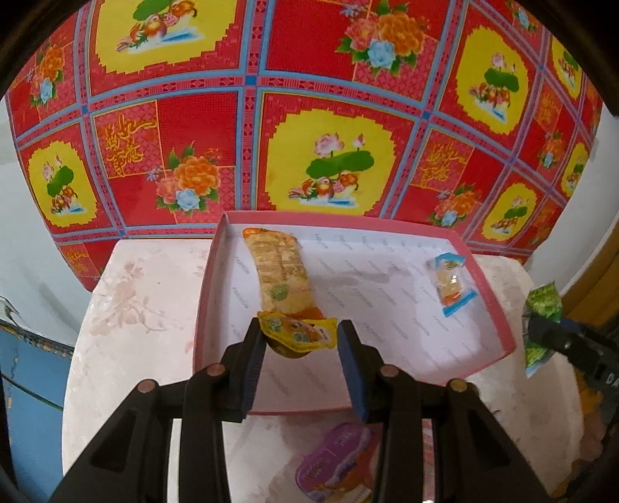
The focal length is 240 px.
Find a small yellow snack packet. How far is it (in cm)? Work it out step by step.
Position in the image: (300, 336)
Opposite edges: (294, 357), (298, 319)
Span in pixels = √((298 - 294)² + (357 - 319)²) = 38 px
True span ≈ 1.9 cm
Distance from the camera = focal length × true span / span in pixels = 240 × 1.9 / 38 = 12.0 cm
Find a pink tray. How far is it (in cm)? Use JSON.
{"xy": [366, 267], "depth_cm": 23.4}
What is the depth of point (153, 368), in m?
0.14
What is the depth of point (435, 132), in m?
0.17
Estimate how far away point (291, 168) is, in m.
0.19
